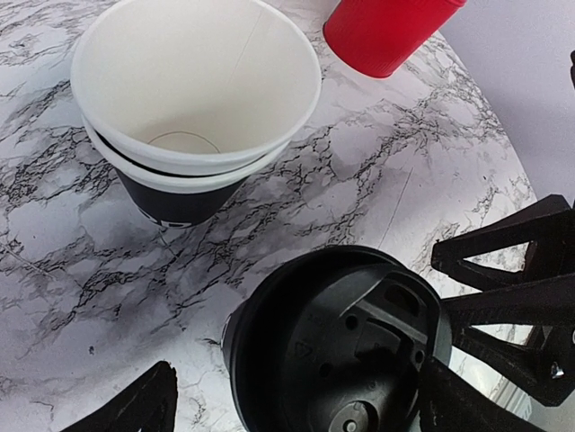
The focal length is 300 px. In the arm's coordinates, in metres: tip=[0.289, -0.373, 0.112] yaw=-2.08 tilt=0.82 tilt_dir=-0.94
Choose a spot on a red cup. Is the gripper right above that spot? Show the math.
Red cup: at (374, 35)
Going straight down, the gripper lands at: (295, 380)
Gap right in the image ≈ 0.119 m
Gap up in the image ≈ 0.287 m
Image right, in the arm's axes = (cos(yaw), sin(yaw)) = (cos(-2.08), sin(-2.08)) = (-0.487, -0.873)
Image up, in the arm's axes = (-sin(yaw), cos(yaw)) = (0.873, -0.487)
Move = gap right × image right + gap up × image up = 0.119 × (-0.487, -0.873) + 0.287 × (0.873, -0.487) = (0.193, -0.244) m
Target = tip + move = (0.289, -0.373) + (0.193, -0.244) = (0.482, -0.617) m
Distance to move = √(0.193² + (-0.244)²) = 0.311 m
Lined up (within 0.02 m)? 0.311 ≥ 0.02, so no
